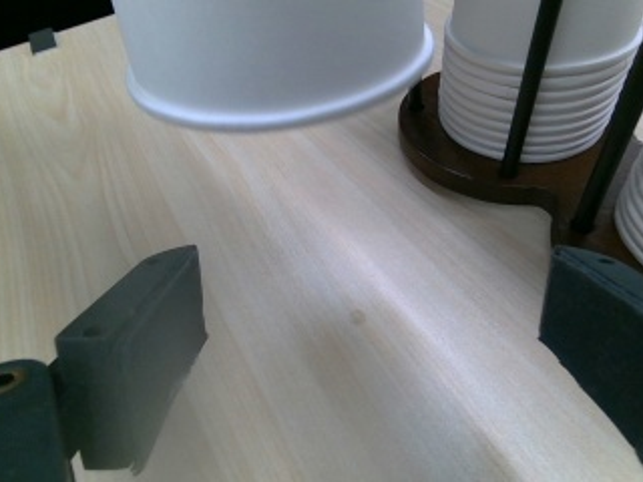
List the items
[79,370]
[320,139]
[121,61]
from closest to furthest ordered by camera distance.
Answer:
[79,370] → [320,139] → [121,61]

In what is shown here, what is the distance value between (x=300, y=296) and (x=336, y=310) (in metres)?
0.016

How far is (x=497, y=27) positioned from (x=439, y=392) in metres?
0.130

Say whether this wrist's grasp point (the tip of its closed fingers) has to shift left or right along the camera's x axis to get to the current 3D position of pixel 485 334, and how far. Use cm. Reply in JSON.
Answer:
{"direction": "right", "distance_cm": 4.5}

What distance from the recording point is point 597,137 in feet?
0.608

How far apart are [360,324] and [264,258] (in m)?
0.053

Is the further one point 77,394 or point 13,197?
point 13,197

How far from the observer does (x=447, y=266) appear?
0.560 feet

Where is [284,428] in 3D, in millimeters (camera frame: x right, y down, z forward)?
(-12, 60, 139)

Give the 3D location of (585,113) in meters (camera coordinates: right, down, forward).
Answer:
(0.104, -0.050, 0.168)

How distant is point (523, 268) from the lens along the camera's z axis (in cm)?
16.5

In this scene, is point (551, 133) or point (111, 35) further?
point (111, 35)

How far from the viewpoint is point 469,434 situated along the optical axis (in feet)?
0.425

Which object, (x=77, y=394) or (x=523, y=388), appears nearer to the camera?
(x=77, y=394)

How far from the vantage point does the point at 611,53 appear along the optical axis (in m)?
0.153

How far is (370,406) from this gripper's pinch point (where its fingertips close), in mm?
54

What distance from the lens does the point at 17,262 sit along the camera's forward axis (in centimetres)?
20.6

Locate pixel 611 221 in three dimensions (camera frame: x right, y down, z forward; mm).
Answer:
(108, -7, 159)

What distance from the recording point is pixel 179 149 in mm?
248

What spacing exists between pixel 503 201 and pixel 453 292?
0.168ft

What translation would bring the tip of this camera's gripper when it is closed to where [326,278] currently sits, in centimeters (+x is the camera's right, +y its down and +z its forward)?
(-1.0, 0.8, 6.3)

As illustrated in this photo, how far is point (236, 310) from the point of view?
17.1 cm

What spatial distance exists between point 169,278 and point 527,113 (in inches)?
5.52

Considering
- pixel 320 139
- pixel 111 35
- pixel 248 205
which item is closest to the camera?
pixel 248 205

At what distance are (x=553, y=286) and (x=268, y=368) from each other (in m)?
0.099

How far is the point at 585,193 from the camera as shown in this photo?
0.147 meters

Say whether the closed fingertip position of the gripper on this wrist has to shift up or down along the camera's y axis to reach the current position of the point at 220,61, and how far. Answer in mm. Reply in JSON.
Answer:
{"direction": "up", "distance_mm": 43}
